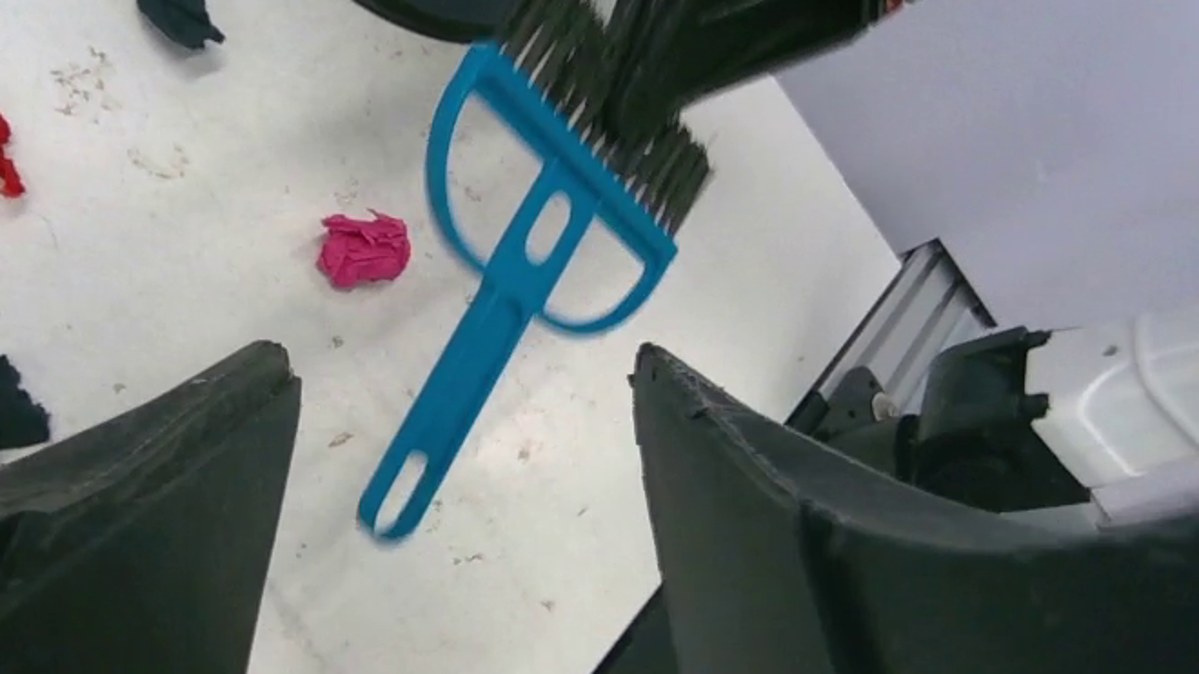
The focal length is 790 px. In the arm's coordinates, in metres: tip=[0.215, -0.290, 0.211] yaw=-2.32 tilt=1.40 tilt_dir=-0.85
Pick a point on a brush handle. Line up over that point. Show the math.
Brush handle: at (449, 406)
Spot straight below the gripper: (202, 518)
Offset right in the image ~ 0.032 m
Offset up in the image ~ 0.013 m
Image right, in the arm's axes = (cos(yaw), sin(yaw)) = (cos(-2.32), sin(-2.32)) = (-0.681, -0.732)
Image up, in the arm's axes = (-sin(yaw), cos(yaw)) = (0.732, -0.681)
Move = offset right * image right + offset up * image up = 0.032 * (-0.681, -0.732) + 0.013 * (0.732, -0.681) = (-0.012, -0.032) m
Target = tip + move = (0.215, -0.290) + (-0.012, -0.032) = (0.203, -0.322) m
Length of the move = sqrt((-0.012)**2 + (-0.032)**2) = 0.034 m
Already lined up (within 0.02 m)? 0.034 >= 0.02, so no
